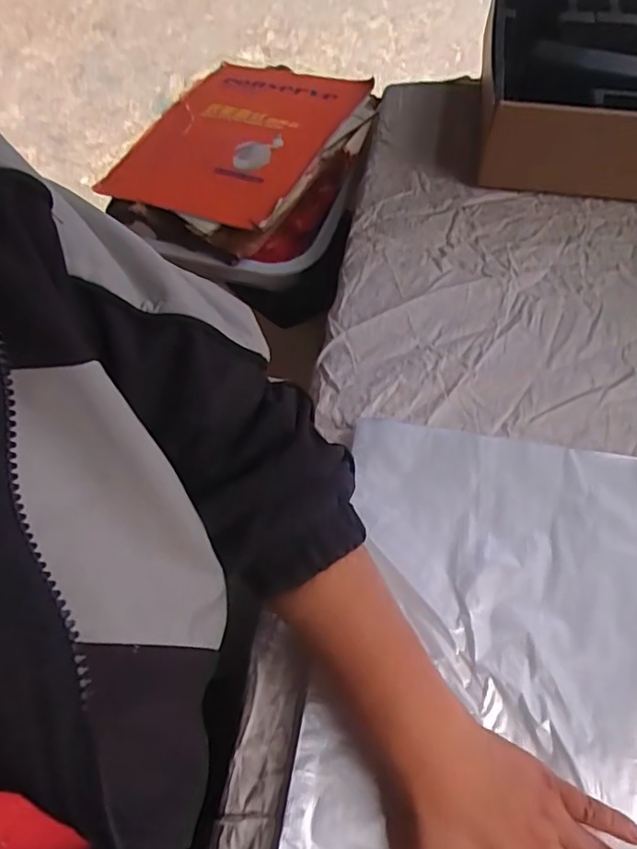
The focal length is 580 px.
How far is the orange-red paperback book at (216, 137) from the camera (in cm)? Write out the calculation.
Edge pixels: (93, 187), (372, 79)
Physical size ≈ 37.8 cm
Size in pixels = √((372 − 93)² + (187 − 79)²) = 299 px
Depth = focal length × physical size ÷ size in pixels = 580 × 37.8 ÷ 299 = 73.3 cm
